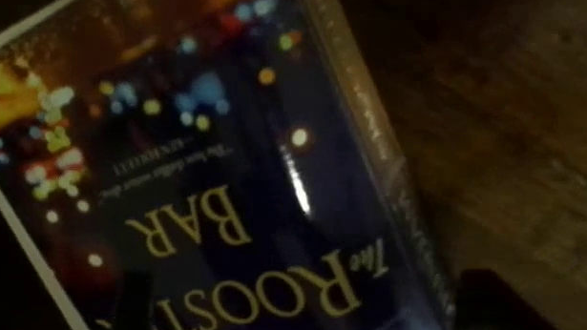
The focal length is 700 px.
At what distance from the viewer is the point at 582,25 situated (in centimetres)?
18.4

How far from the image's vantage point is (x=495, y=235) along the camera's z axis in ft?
0.669

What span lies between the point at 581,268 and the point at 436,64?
6.9cm

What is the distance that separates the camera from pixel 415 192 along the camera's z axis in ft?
0.646

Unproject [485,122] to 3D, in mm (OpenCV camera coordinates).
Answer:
(49, -11, 194)

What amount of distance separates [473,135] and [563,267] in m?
0.045

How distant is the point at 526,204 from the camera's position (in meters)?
0.200

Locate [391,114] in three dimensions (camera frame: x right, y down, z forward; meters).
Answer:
(0.026, -0.013, 0.197)

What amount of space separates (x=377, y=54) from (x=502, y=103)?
34 millimetres

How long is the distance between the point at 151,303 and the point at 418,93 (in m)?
0.094

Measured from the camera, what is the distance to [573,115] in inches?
7.51

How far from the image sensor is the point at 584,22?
0.183 meters

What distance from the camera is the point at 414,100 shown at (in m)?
0.195

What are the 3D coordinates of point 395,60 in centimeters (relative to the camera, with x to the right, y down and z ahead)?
(2.6, -2.7, 19.2)

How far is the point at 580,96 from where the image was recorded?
0.620 feet

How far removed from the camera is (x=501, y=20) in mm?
185
